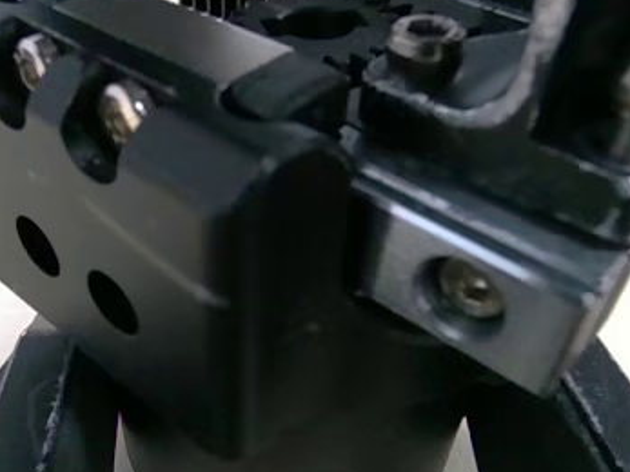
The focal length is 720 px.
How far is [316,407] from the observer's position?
0.059m

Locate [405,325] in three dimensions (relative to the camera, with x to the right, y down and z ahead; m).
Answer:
(0.007, 0.007, 0.059)

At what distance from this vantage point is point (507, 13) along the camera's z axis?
0.218 ft

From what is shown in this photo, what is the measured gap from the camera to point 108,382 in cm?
7.7

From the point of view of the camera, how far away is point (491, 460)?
0.268 ft

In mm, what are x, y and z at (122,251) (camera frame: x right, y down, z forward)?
(-14, 1, 52)

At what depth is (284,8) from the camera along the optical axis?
6.9 cm

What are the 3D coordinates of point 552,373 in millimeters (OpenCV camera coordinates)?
(16, 9, 51)

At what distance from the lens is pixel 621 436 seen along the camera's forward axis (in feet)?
0.212

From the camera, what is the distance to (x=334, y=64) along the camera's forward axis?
63 millimetres

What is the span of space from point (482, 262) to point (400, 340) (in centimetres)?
1.3

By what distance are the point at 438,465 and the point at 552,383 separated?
36mm

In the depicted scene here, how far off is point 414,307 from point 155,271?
1.9cm

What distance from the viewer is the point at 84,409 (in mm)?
67

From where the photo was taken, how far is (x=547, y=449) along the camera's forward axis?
0.232ft

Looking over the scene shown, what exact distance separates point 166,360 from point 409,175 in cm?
2.3
